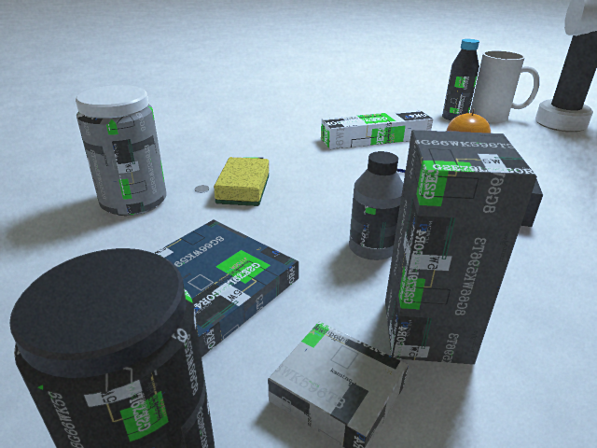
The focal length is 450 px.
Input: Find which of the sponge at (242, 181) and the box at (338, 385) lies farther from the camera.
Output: sponge
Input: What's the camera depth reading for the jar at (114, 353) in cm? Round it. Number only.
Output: 19
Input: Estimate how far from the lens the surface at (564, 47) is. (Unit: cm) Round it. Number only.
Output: 144
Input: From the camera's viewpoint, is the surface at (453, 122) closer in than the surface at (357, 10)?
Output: Yes.
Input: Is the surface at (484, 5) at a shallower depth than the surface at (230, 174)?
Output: No.
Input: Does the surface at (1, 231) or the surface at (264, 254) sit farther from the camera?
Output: surface at (1, 231)
